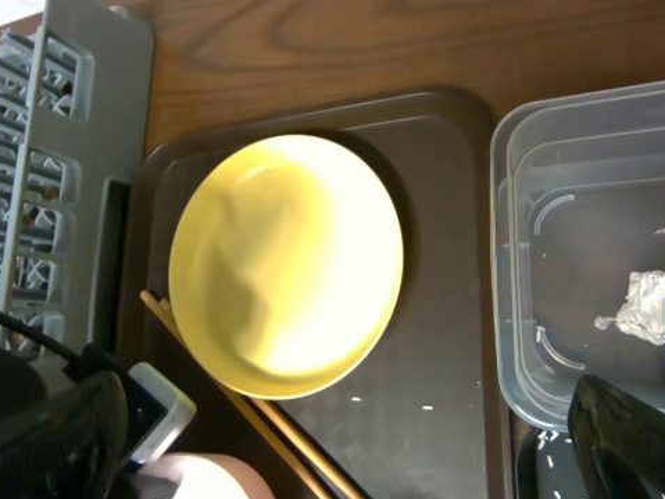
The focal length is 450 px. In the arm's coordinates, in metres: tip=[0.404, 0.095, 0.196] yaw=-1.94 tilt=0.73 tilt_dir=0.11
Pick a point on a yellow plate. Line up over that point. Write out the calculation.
Yellow plate: at (288, 255)
Going straight down, the gripper lands at: (466, 367)
Error right in the picture ≈ -0.124 m
Error up in the picture ≈ 0.077 m
Picture right, in the arm's axes = (cos(yaw), sin(yaw)) = (cos(-1.94), sin(-1.94)) = (-0.361, -0.933)
Picture up, in the arm's axes = (-sin(yaw), cos(yaw)) = (0.933, -0.361)
Move = error right × picture right + error up × picture up = -0.124 × (-0.361, -0.933) + 0.077 × (0.933, -0.361) = (0.117, 0.088) m
New position = tip + move = (0.404, 0.095) + (0.117, 0.088) = (0.521, 0.183) m
Length of the move = √(0.117² + 0.088²) = 0.146 m
Lined up to begin with (within 0.02 m)? 0.146 ≥ 0.02, so no
